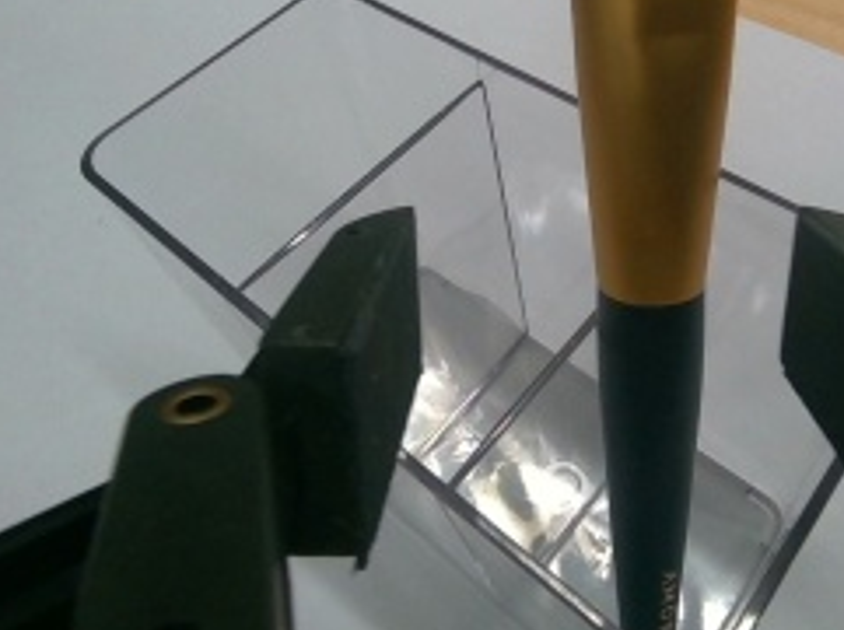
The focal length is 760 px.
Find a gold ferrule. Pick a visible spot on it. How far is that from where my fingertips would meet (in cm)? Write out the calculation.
Where the fingertips would meet: pixel (594, 278), depth ≈ 11.2 cm
Gold ferrule: pixel (653, 26), depth ≈ 7.3 cm
Forward = object depth - fingertip depth = 7.3 - 11.2 = -3.9 cm
Right of the fingertips ≈ 0.3 cm
Down from the fingertips ≈ -2.6 cm
Total distance = √(forward² + right² + down²) = √((-3.9)² + 0.3² + (-2.6)²) = 4.7 cm
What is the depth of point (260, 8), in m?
0.324
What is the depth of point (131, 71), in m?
0.307
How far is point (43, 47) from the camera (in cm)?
32.2
